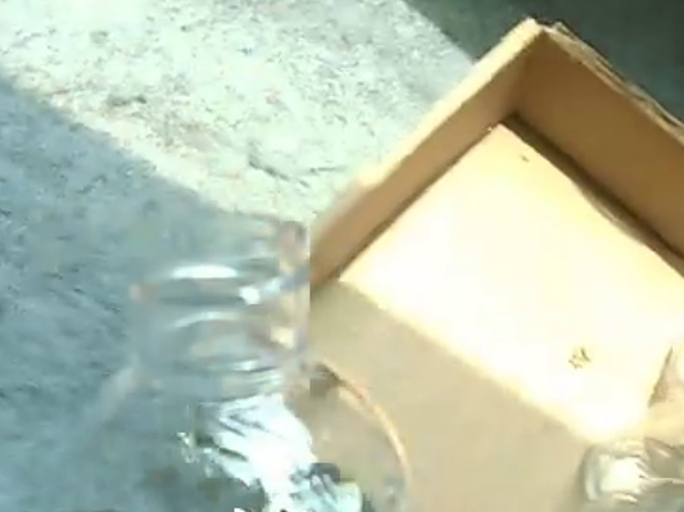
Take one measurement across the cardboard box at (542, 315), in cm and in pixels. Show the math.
Real size ≈ 12.1 cm
Endpoints: (367, 172), (647, 402)
Size in the image = sqrt((647 - 367)^2 + (402 - 172)^2) = 362 px
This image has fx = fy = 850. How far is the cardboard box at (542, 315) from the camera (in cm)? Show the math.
Depth = focal length * real size / size in the image = 850 * 12.1 / 362 = 28.4 cm
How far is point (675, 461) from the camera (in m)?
0.274
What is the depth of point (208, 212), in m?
0.294
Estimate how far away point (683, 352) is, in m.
0.287
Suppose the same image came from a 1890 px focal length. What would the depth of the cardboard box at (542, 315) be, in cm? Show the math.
Depth = focal length * real size / size in the image = 1890 * 12.1 / 362 = 63.2 cm
